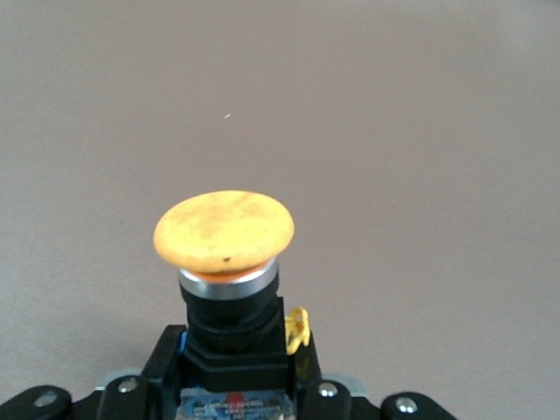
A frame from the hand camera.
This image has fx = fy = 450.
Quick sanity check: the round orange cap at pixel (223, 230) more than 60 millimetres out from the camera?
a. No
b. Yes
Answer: b.
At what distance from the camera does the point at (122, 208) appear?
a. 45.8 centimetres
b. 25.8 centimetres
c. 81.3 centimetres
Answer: b.
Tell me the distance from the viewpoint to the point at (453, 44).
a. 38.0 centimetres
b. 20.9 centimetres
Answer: a.
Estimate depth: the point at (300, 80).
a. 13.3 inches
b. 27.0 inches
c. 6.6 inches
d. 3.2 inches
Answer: a.
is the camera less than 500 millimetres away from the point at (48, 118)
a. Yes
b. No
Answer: a.
